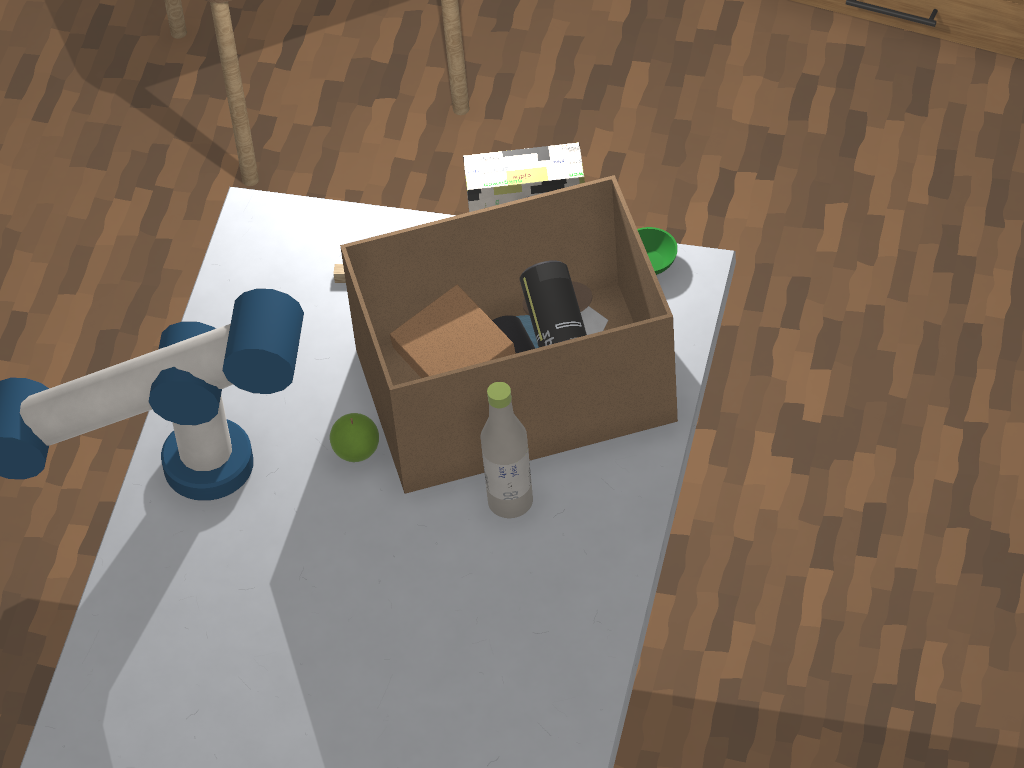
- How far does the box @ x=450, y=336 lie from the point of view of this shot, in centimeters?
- 477 cm
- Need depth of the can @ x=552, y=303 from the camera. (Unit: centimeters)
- 476 cm
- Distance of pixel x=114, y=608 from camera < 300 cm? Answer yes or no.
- no
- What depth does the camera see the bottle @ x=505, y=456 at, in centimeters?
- 466 cm
